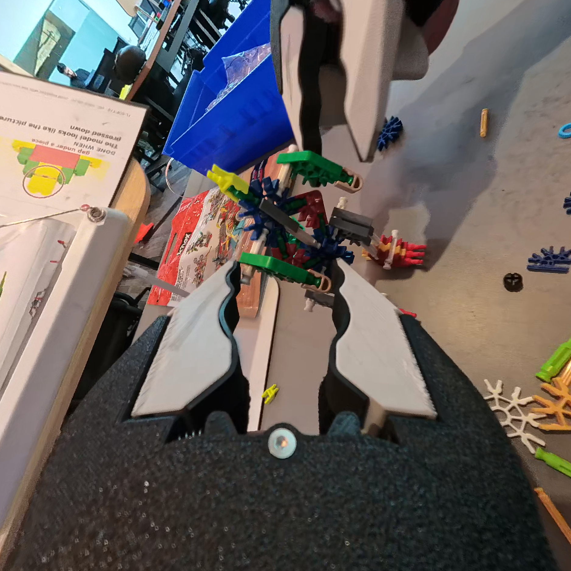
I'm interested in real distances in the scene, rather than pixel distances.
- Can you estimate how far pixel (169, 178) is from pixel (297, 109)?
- 3667 millimeters
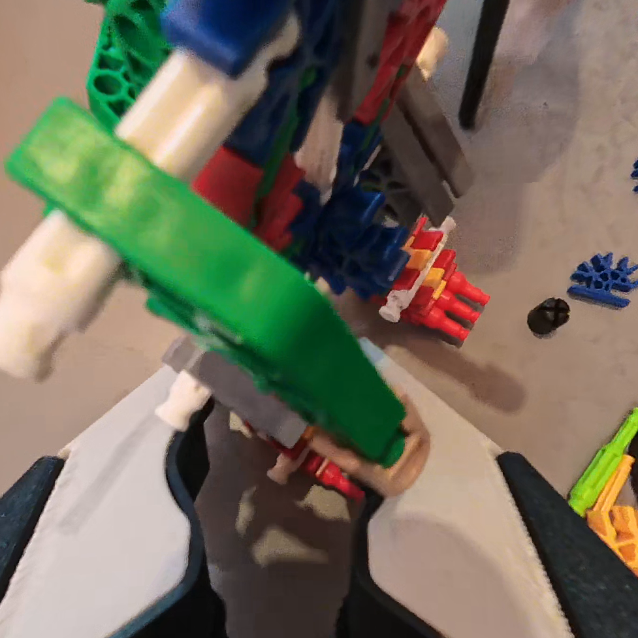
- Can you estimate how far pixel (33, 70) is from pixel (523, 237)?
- 168 millimeters
